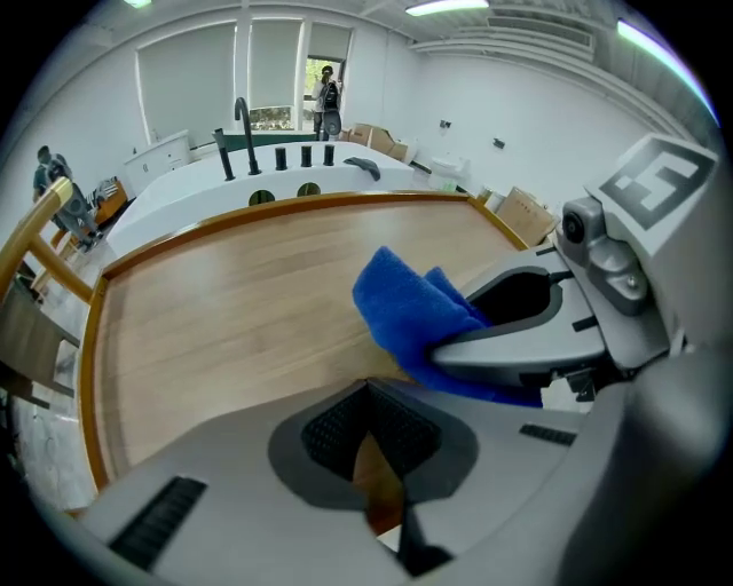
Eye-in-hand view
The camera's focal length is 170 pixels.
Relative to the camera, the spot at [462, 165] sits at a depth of 85.5 in.
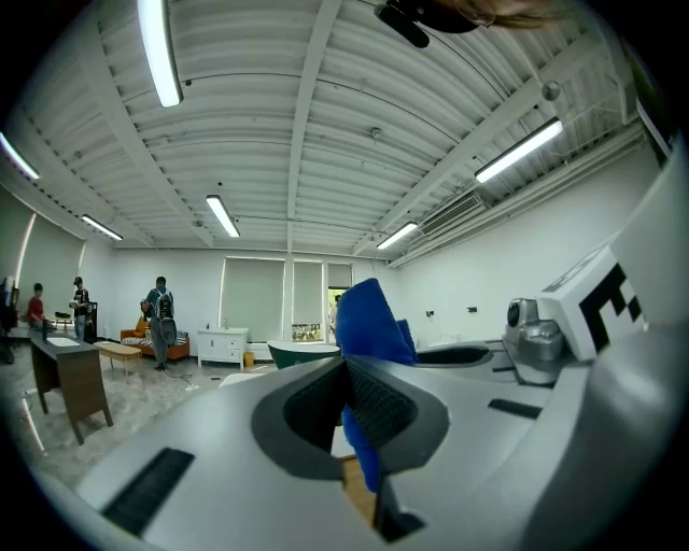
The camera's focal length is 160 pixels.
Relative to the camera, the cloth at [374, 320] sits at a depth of 4.5 in.
